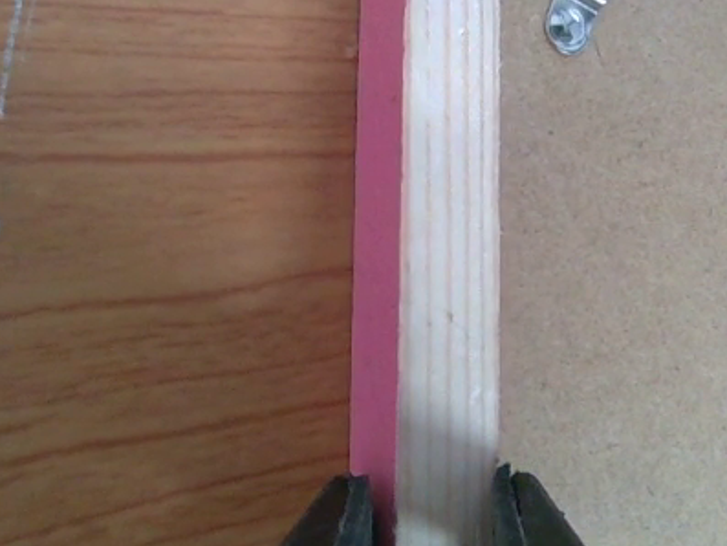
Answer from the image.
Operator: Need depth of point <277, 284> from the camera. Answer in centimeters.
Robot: Roughly 10.3 centimeters from the viewpoint.
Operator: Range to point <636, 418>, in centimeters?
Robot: 10.8 centimeters from the camera.
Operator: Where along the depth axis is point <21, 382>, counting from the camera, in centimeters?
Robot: Close to 9.2 centimeters.
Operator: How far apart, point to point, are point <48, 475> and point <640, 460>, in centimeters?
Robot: Just about 8.3 centimeters.
